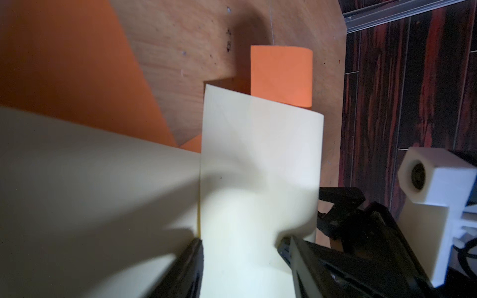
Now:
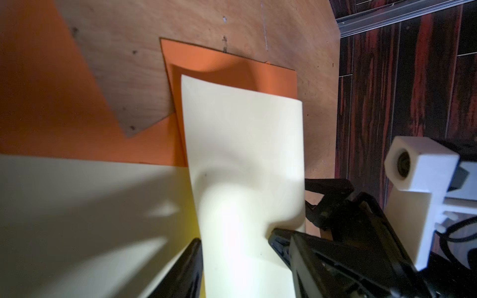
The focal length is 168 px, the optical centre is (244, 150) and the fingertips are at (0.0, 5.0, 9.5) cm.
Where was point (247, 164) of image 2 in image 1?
[261, 171]
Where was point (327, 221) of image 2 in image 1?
[337, 230]
